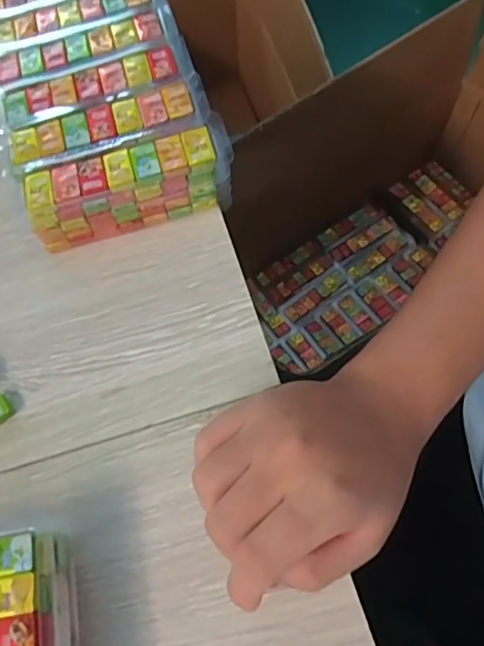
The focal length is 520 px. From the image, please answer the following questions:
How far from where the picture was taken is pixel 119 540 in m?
0.274

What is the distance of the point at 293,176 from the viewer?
2.689 feet

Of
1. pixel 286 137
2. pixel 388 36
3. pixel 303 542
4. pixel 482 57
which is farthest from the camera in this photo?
pixel 388 36

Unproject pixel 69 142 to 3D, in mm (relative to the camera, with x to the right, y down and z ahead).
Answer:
(-111, -115, 332)

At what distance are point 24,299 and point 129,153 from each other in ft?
0.385

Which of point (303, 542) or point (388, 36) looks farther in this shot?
point (388, 36)

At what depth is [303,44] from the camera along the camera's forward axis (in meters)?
0.886

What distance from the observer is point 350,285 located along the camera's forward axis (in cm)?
91.2

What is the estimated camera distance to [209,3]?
3.778 feet

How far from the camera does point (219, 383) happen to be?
0.306m

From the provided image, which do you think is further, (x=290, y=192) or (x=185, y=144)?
(x=290, y=192)

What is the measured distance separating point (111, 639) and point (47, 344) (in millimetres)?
174

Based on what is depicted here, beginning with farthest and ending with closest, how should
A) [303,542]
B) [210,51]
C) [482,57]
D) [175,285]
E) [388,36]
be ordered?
[388,36] > [210,51] > [482,57] > [175,285] > [303,542]

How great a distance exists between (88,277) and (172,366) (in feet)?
0.289

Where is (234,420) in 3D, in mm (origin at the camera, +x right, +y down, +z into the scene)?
(-4, 49, 256)

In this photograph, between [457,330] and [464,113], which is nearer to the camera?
[457,330]

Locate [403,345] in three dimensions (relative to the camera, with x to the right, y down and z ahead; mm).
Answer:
(90, 13, 295)

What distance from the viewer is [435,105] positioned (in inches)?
34.68

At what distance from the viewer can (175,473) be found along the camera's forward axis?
11.25 inches

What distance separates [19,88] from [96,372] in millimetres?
205

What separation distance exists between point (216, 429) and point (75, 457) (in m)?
0.096

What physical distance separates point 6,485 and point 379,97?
0.739m

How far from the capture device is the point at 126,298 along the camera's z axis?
33.2 centimetres
